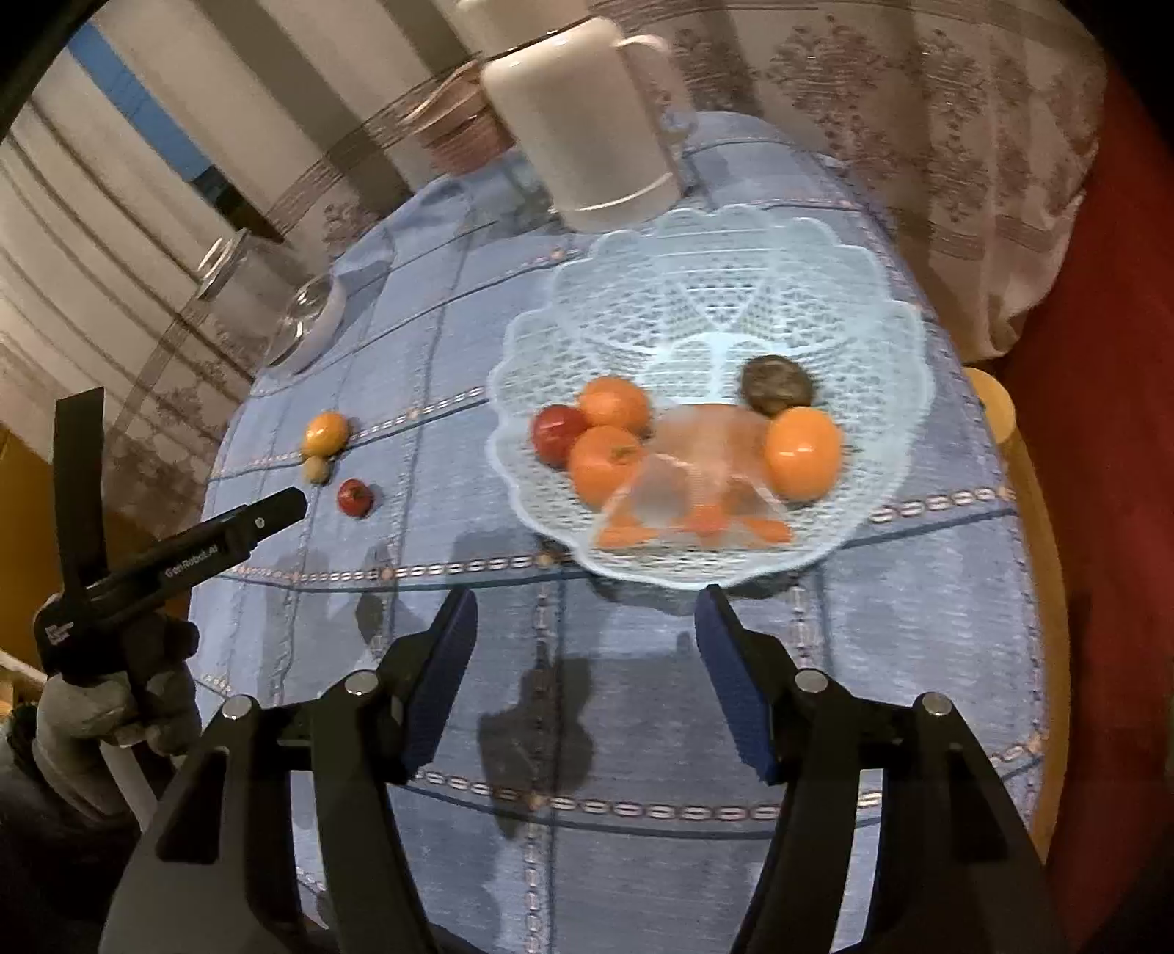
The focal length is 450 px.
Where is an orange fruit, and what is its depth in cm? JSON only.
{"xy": [617, 402], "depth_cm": 22.1}
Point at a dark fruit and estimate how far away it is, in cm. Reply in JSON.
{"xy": [556, 428], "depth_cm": 21.9}
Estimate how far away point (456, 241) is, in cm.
44.8
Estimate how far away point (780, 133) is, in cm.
33.9
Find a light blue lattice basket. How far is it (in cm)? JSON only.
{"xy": [670, 310], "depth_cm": 26.3}
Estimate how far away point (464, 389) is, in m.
0.33
